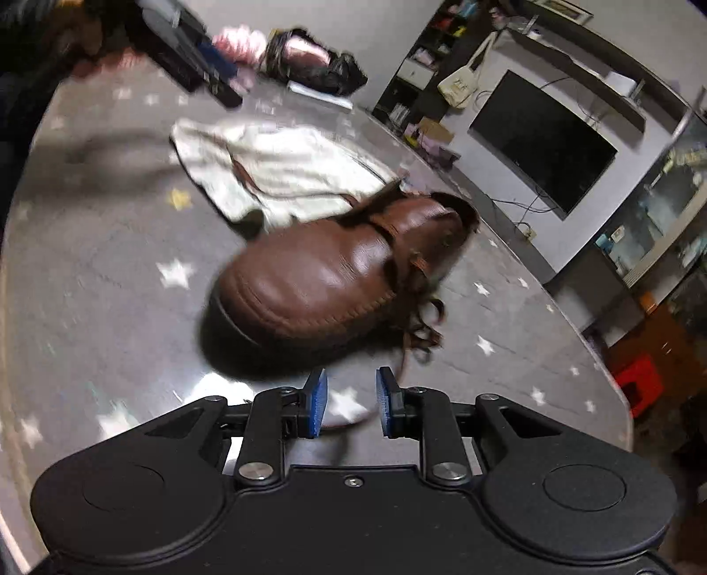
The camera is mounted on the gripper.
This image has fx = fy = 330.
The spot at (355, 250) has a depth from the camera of 18.8 cm.
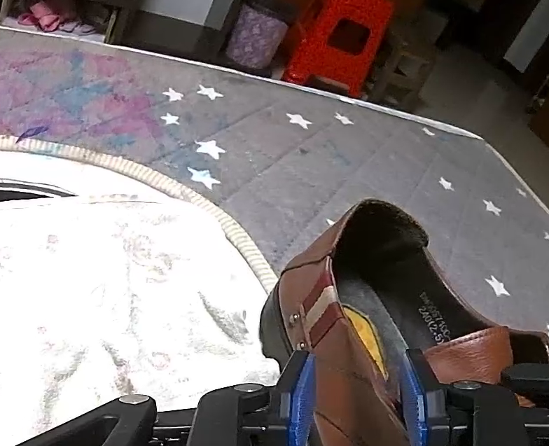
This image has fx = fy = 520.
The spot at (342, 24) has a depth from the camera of 210.1 cm.
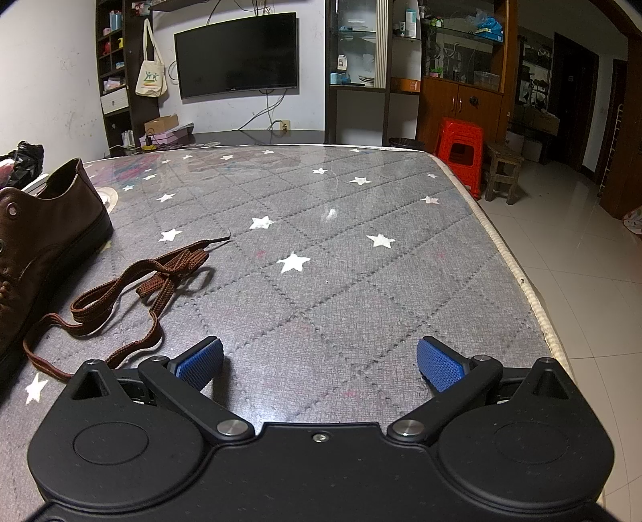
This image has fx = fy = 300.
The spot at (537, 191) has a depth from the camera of 221.7 cm.
